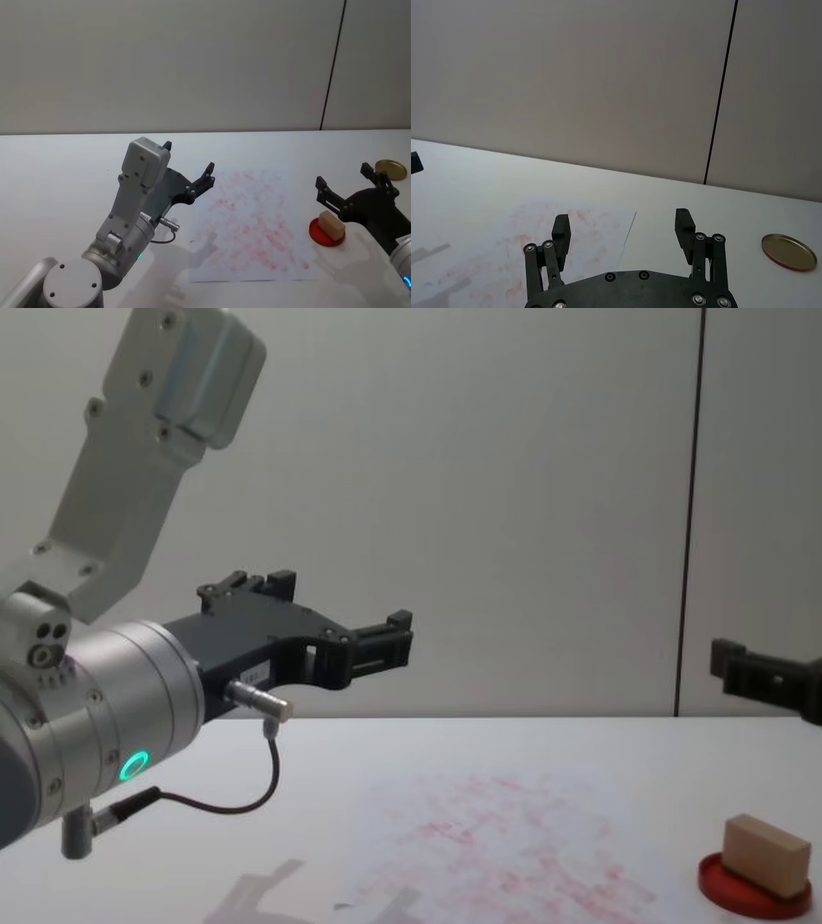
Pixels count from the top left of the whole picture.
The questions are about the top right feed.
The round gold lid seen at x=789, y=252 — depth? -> About 360 mm.
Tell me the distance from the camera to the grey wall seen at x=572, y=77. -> About 522 mm.
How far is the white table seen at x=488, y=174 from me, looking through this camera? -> About 547 mm.
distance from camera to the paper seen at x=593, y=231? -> About 396 mm.
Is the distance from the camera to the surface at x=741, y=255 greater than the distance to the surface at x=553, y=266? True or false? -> True.
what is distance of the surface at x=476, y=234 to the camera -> About 380 mm.
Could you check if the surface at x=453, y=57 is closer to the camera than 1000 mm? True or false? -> True.
